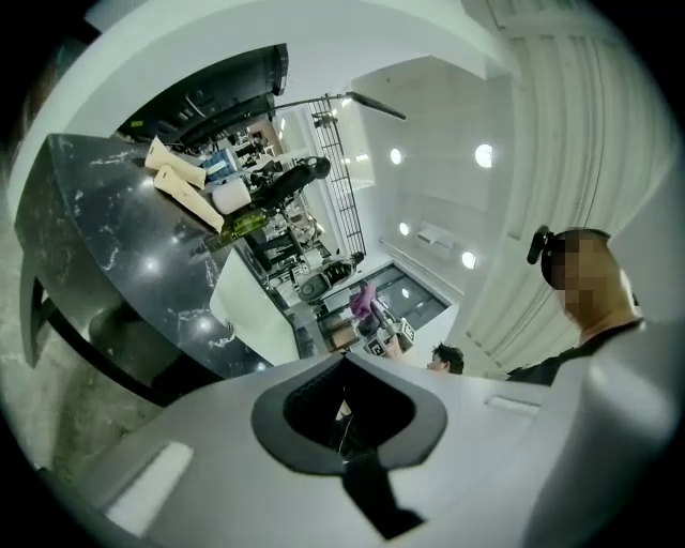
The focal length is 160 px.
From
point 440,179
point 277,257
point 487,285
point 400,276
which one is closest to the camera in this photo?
point 487,285

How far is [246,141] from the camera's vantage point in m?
3.975

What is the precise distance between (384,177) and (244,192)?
649.0 cm

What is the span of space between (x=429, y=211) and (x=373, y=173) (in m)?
2.561

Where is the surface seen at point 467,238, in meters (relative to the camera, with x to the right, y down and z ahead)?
(3.788, -1.102, 4.071)

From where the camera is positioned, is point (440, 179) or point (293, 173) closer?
point (293, 173)

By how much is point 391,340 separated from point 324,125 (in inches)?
253.95

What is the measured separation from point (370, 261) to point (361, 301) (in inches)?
278.39

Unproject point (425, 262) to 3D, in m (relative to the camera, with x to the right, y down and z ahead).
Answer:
(3.262, -0.467, 5.800)

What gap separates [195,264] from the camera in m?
0.217

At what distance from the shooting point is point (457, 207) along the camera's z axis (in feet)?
12.890

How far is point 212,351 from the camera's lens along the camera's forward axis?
0.175 m

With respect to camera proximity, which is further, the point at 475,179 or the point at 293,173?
the point at 475,179

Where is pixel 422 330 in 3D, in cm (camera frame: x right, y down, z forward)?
(245.2, 166.1, 442.7)

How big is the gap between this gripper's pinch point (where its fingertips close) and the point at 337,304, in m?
6.477

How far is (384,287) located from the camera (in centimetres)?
656.6

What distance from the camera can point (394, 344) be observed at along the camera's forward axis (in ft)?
1.424

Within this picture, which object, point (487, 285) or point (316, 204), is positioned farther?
point (316, 204)

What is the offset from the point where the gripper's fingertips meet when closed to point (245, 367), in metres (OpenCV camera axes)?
(-0.167, 0.103, 0.118)

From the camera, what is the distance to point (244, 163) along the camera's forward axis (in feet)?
14.365

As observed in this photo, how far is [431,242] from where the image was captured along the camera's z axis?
193.01 inches

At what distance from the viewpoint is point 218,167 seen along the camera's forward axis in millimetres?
314

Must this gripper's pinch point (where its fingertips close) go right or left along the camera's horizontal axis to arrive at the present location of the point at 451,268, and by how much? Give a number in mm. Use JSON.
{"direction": "right", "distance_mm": 3856}

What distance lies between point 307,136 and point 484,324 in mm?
6519

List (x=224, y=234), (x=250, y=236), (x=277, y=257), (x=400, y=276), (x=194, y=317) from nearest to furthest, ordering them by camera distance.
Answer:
1. (x=194, y=317)
2. (x=224, y=234)
3. (x=250, y=236)
4. (x=277, y=257)
5. (x=400, y=276)

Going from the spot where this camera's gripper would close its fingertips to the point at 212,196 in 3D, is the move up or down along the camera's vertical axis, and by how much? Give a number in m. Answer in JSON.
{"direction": "up", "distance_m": 0.273}

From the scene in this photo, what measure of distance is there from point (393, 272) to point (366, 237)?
6.675 feet
